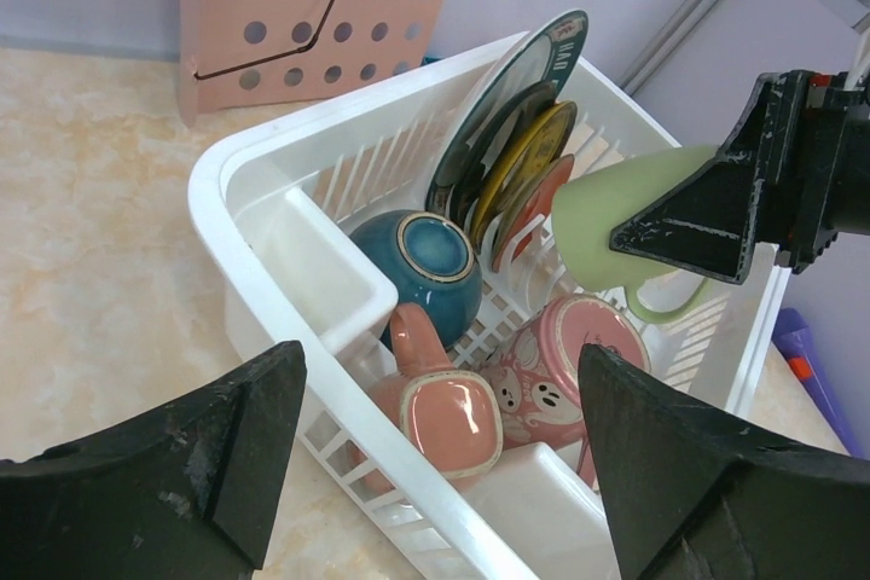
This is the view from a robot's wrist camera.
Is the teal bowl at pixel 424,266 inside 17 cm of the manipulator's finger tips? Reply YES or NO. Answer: NO
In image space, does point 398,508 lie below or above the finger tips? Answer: below
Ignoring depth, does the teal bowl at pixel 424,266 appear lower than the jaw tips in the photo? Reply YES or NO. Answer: NO
